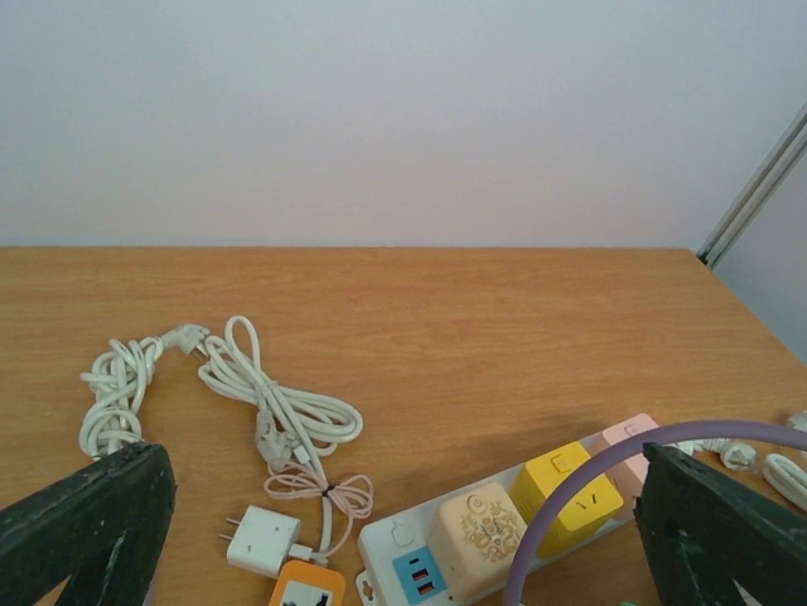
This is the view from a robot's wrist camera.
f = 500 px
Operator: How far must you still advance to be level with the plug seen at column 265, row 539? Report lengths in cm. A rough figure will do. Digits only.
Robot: 18
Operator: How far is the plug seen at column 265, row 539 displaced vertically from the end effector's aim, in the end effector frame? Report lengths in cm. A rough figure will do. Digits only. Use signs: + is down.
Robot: 25
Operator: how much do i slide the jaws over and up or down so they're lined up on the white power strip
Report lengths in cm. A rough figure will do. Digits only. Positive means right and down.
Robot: (-1, 26)
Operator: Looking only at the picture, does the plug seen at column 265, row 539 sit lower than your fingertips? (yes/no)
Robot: yes
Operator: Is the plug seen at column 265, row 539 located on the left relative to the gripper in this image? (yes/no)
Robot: yes
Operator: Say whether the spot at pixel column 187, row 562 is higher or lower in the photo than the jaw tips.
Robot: lower
